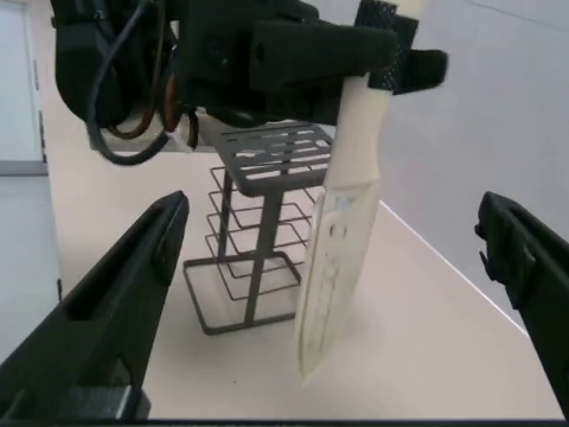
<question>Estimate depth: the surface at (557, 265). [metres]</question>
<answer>0.086</answer>
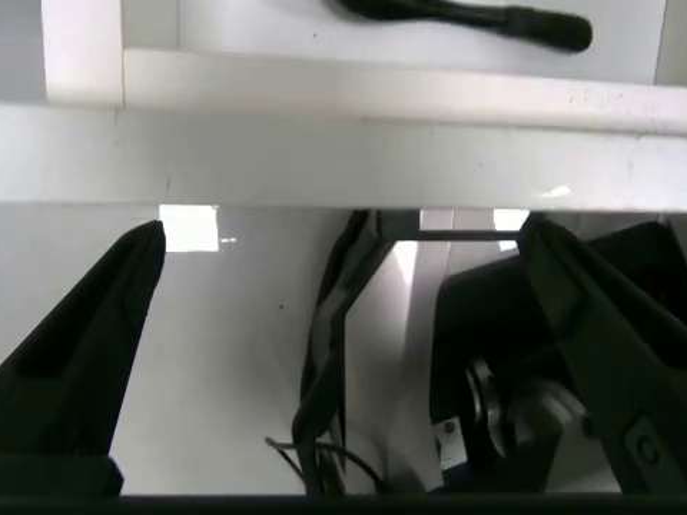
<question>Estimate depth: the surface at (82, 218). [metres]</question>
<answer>0.584</answer>
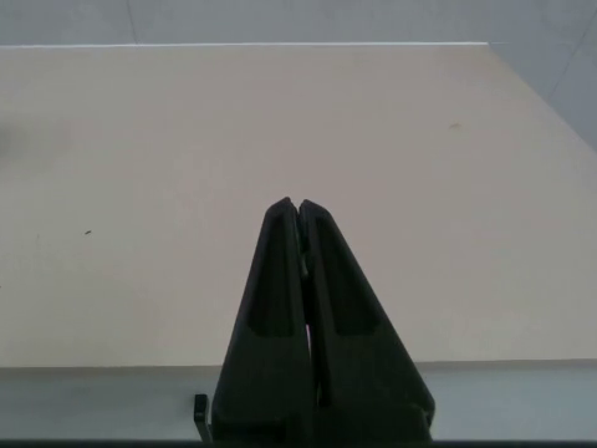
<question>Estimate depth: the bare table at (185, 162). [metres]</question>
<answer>0.442</answer>
